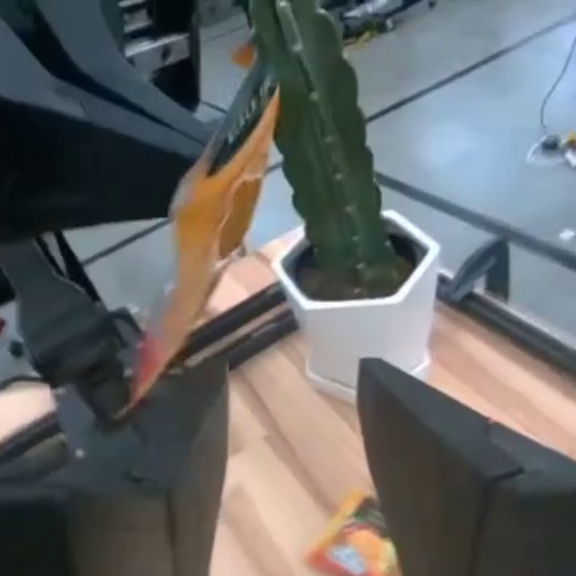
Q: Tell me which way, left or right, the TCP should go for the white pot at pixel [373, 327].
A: right
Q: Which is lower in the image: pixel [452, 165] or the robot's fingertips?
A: the robot's fingertips
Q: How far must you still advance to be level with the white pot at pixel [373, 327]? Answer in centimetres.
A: 29.4
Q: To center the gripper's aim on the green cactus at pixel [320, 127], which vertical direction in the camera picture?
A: up
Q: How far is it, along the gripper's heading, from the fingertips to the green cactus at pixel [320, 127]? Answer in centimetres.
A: 28.2
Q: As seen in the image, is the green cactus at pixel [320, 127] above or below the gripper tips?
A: above
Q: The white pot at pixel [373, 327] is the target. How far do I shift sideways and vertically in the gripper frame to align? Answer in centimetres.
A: right: 9.1, down: 12.2
